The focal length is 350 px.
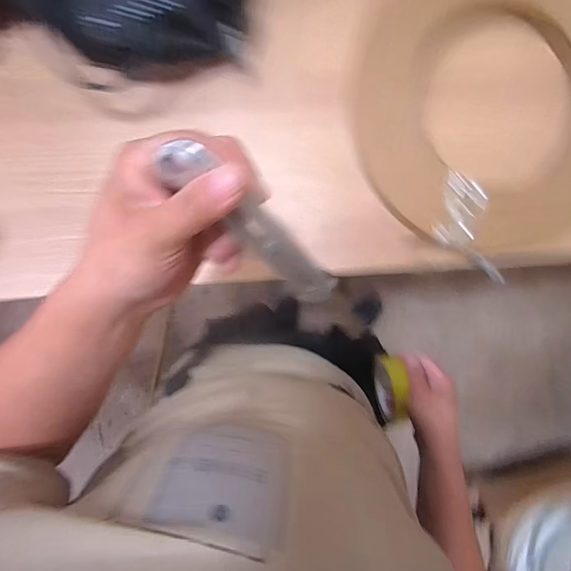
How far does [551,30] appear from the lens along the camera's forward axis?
1.227 feet

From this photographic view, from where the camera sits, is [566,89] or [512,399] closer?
[566,89]

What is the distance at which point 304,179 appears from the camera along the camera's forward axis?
423mm

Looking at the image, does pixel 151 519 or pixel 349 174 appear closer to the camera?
pixel 151 519

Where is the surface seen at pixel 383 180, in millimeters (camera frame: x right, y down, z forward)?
(111, -112, 395)

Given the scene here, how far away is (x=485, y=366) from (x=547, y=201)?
108.1 centimetres

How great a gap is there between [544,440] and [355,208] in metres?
1.36

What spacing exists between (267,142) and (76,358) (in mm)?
300

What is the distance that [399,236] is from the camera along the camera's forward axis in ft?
1.29

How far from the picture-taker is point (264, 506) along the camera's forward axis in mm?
184

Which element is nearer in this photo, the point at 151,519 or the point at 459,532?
the point at 151,519

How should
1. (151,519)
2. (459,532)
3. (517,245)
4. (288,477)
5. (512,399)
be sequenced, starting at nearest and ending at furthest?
(151,519)
(288,477)
(459,532)
(517,245)
(512,399)

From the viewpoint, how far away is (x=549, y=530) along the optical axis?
942 millimetres

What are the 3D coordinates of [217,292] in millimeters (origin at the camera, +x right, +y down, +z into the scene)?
(-226, 36, 1261)

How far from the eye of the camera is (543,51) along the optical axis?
0.38 metres

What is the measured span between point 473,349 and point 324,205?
45.87 inches

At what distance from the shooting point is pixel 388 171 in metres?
0.39

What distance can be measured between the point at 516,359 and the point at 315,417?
1314 millimetres

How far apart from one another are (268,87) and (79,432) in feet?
1.25

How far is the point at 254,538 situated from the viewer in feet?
0.55

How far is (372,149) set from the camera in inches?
15.51

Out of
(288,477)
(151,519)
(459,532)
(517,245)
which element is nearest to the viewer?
(151,519)

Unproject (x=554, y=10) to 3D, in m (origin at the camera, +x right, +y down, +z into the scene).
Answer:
(0.276, -0.276, 0.368)
